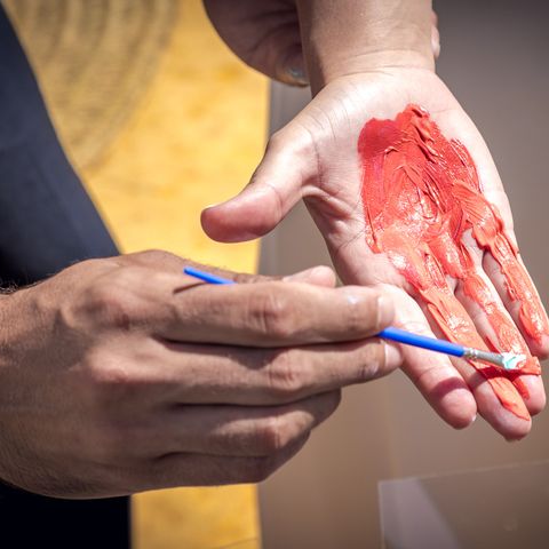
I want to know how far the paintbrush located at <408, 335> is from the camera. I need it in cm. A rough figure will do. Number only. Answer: 44
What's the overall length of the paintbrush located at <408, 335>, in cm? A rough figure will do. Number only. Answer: 14
